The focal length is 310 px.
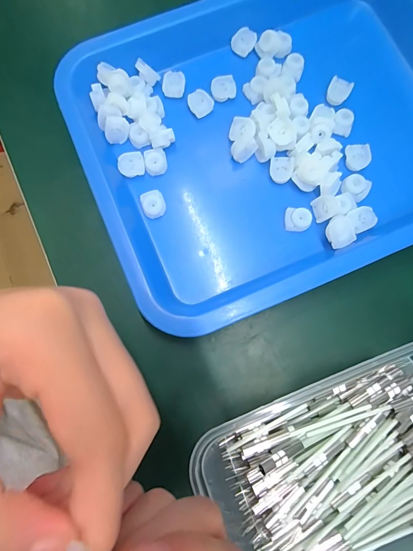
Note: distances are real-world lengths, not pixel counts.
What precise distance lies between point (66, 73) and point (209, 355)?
0.219 metres

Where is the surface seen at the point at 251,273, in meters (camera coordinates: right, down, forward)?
(0.031, -0.001, 0.216)

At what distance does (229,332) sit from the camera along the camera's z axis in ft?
0.696

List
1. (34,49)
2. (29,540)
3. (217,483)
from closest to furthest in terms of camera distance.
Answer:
(29,540)
(217,483)
(34,49)

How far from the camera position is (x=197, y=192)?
0.231m

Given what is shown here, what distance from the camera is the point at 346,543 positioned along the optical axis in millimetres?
169

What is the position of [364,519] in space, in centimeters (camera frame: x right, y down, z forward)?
(8.8, 13.6, 17.4)

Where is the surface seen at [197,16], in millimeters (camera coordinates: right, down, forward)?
(-7, -192, 232)

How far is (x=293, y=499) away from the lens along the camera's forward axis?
0.571 ft

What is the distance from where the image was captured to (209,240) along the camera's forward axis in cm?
22.4

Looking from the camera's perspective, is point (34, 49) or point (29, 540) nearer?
point (29, 540)

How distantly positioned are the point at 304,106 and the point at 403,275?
144 mm

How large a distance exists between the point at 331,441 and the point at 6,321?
0.181 meters

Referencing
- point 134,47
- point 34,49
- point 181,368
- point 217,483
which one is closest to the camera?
point 217,483

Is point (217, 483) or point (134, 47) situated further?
point (134, 47)

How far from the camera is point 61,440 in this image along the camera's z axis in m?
0.083

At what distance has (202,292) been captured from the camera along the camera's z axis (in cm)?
21.5

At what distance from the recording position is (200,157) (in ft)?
0.776

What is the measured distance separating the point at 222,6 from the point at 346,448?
313mm

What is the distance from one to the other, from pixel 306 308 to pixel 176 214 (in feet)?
0.372

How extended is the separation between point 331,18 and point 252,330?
0.268 meters

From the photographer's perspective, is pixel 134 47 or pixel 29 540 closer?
pixel 29 540

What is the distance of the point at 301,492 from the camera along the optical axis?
175 millimetres
